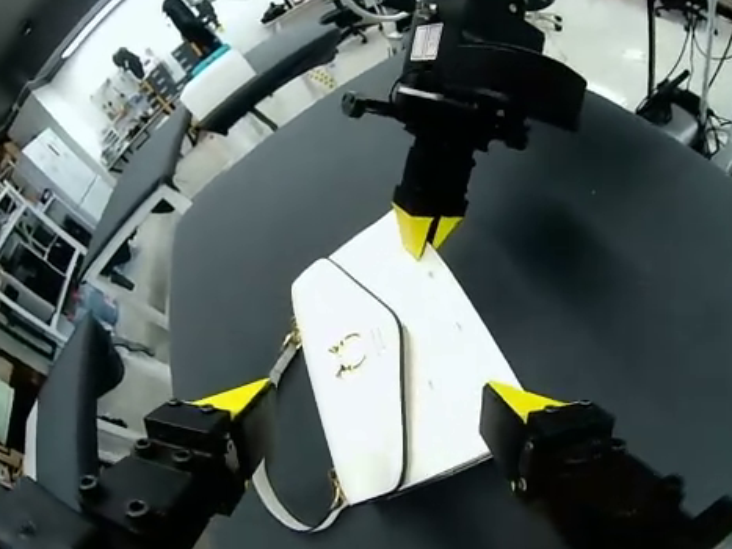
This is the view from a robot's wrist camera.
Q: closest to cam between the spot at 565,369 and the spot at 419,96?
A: The spot at 419,96
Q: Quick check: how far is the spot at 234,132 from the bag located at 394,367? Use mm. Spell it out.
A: One thousand five hundred eight millimetres
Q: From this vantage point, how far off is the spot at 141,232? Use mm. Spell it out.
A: Three thousand two hundred sixty-four millimetres
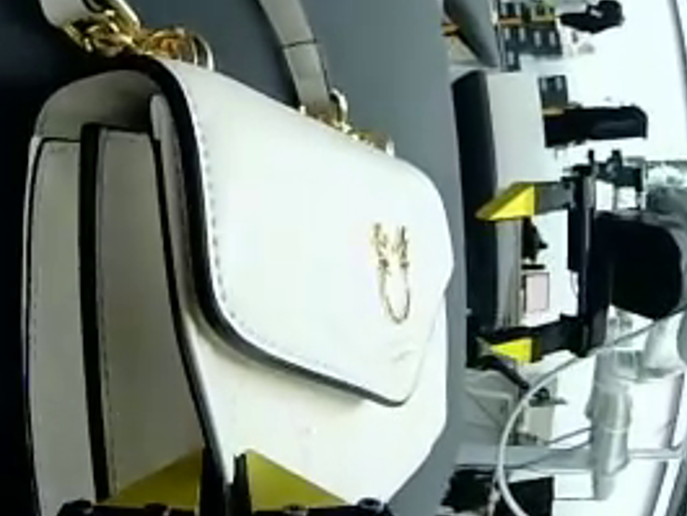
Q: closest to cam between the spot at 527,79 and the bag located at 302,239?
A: The bag located at 302,239
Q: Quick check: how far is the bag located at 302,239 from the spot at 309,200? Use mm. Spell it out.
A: Twelve millimetres
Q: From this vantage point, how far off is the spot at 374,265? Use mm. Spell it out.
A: One hundred seventy-four millimetres
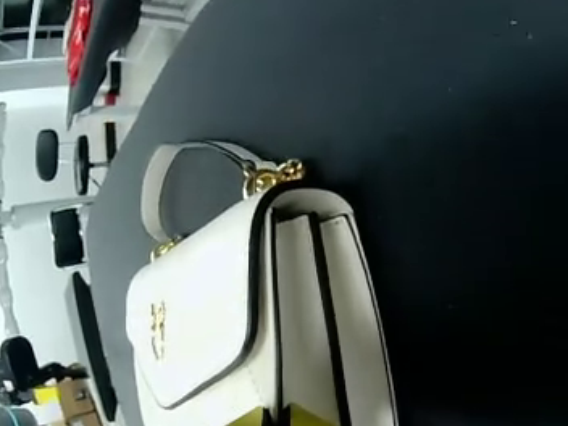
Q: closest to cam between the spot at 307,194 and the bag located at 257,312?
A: The bag located at 257,312
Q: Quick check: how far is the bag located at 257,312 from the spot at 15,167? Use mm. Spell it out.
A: Three thousand four hundred thirty-eight millimetres
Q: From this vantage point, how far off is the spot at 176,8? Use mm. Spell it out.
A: One thousand five hundred twenty-five millimetres
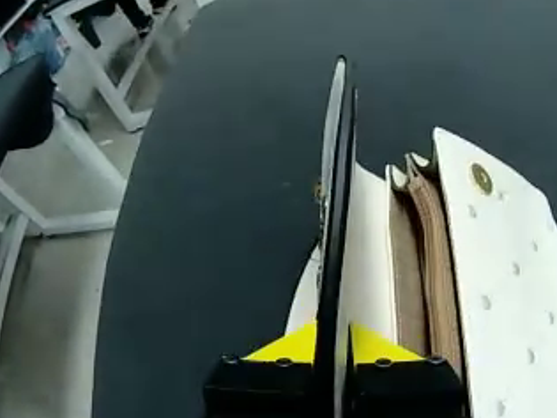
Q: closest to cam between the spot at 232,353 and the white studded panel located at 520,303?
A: The white studded panel located at 520,303
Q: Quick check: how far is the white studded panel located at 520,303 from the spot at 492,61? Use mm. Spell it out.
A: Three hundred forty-five millimetres
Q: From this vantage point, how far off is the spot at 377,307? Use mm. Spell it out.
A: One hundred forty-six millimetres
